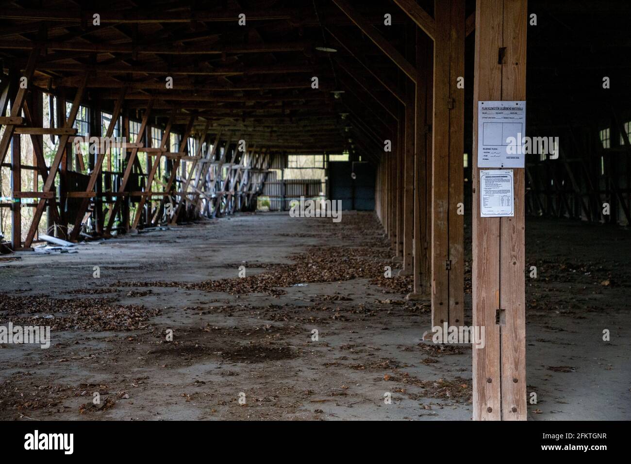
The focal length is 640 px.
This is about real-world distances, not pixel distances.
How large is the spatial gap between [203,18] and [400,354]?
8.94 metres

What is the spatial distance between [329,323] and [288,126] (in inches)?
1003

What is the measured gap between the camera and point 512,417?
4.06 meters

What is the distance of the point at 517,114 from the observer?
13.1ft

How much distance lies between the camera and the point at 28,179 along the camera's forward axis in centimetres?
2103

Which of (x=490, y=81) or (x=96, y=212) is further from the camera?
(x=96, y=212)

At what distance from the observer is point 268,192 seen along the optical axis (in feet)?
163

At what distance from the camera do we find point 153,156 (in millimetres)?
27109

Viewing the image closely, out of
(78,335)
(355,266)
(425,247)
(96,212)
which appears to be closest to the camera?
(78,335)

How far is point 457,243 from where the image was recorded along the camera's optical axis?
678 cm

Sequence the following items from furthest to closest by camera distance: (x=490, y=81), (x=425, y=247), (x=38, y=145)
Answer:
(x=38, y=145)
(x=425, y=247)
(x=490, y=81)

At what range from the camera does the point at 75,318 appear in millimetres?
7789

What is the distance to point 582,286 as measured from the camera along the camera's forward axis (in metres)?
10.1

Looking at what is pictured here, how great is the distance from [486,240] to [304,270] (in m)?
8.79

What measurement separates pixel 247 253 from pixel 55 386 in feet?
37.2

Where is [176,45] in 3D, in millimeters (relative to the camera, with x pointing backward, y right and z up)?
(-15016, -3245, 4355)

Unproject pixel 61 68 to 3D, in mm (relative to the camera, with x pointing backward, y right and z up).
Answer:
(-16906, -6675, 4304)

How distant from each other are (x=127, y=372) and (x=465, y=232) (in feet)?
58.5

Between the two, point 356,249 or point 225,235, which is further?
point 225,235

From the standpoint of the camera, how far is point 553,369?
550 cm

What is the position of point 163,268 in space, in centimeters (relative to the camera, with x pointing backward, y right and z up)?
(-1304, -308, -73)

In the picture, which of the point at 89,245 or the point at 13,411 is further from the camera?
the point at 89,245

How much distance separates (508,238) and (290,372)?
233cm
